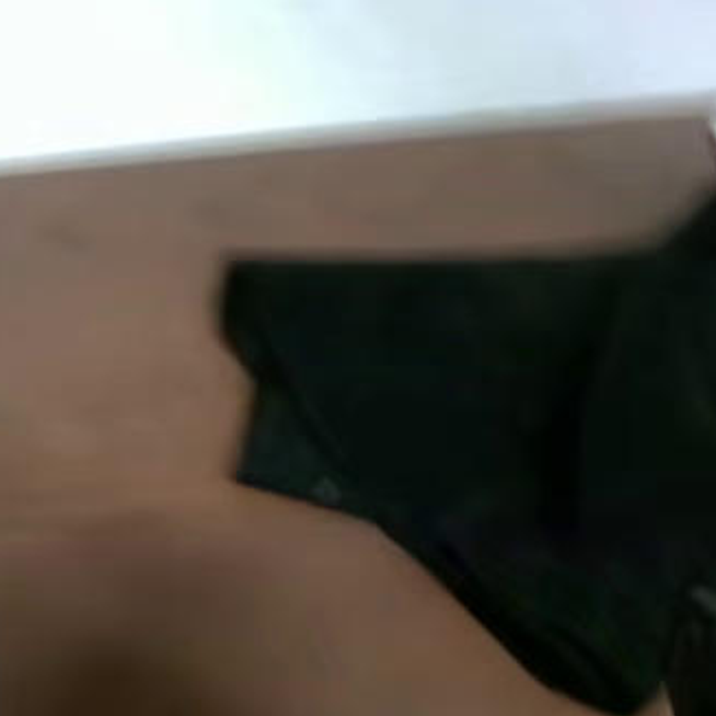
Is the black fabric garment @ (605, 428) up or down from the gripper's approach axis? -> Shift down.
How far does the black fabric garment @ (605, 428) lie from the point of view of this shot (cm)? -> About 38.6 centimetres from the camera.
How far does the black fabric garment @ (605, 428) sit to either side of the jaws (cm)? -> Roughly 15.9 centimetres to the right.
